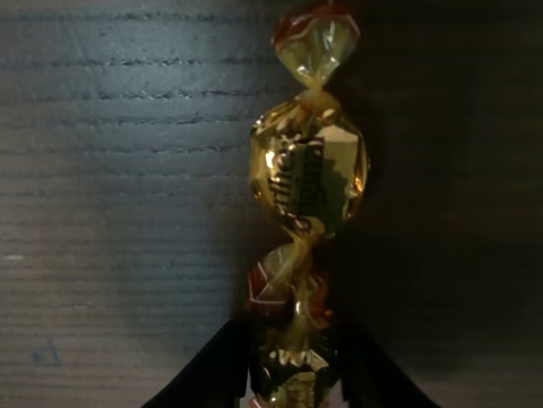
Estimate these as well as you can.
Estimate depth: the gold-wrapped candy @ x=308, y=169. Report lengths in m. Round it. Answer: About 0.06 meters.
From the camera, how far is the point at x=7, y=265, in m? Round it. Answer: Maybe 0.09 meters.
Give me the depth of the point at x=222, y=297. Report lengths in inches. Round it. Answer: Maybe 4 inches.
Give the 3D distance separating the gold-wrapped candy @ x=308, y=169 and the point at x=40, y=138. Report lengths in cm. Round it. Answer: They're about 6 centimeters apart.
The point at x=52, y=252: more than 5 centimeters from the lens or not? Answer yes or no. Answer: yes
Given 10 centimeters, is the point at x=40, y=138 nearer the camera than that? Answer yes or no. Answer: yes
